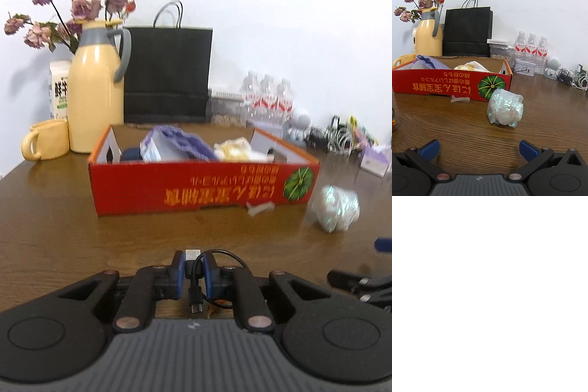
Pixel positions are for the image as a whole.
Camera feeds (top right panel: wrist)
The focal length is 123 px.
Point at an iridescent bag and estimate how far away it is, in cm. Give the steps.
Location: (505, 109)
Endpoints: (502, 124), (509, 91)
Apparent size = sqrt((509 - 502)**2 + (124 - 91)**2) = 34 px
Real size ~ 5.5 cm
Distance = focal length * real size / apparent size = 123 * 5.5 / 34 = 19.9 cm
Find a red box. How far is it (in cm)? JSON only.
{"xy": [450, 85], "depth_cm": 26.7}
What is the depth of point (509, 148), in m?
0.172
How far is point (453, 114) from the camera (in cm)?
23.3
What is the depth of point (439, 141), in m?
0.173
